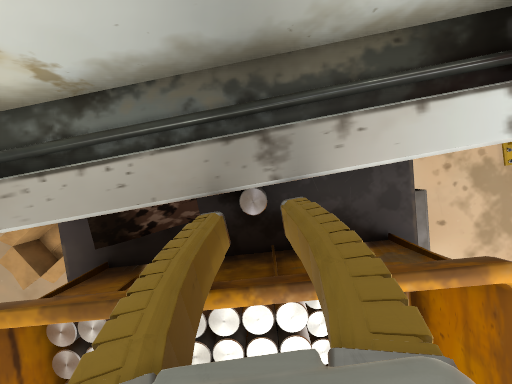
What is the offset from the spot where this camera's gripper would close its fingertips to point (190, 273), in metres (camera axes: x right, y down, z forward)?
(-0.029, 0.013, -0.062)

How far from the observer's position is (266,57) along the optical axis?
18.4cm

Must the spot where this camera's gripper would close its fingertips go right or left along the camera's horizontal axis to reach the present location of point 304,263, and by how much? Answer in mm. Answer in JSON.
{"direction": "right", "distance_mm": 28}

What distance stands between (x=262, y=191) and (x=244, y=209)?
0.026 meters

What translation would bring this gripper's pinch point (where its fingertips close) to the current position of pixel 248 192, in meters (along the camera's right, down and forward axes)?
(-0.007, -0.024, 0.067)

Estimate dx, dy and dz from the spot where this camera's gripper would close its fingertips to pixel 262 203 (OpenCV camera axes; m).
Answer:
(0.008, -0.012, 0.067)

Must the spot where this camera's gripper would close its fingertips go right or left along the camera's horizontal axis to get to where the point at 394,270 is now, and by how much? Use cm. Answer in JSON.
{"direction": "right", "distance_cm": 9.5}

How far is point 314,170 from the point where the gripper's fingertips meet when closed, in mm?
62

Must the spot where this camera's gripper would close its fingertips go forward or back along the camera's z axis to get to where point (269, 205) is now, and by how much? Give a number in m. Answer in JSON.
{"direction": "forward", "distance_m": 0.102}

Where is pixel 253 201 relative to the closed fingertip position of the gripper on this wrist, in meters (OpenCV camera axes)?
(-0.002, -0.014, 0.067)

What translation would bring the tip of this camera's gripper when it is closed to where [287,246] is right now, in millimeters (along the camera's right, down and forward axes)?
(39, 41, 104)

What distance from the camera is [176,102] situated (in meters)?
0.189

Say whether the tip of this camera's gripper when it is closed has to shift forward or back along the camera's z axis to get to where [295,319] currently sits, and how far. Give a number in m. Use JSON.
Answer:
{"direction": "forward", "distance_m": 0.033}

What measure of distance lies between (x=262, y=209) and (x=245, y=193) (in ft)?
0.079

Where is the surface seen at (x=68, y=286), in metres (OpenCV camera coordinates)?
(-0.183, 0.092, 0.221)

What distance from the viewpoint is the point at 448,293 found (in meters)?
0.205

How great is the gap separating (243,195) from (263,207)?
0.024 m

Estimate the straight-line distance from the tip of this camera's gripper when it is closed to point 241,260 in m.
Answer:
0.100

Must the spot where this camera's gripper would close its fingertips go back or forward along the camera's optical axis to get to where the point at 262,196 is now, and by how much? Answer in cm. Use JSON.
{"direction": "forward", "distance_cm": 6.6}

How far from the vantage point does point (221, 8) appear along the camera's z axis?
12.5cm
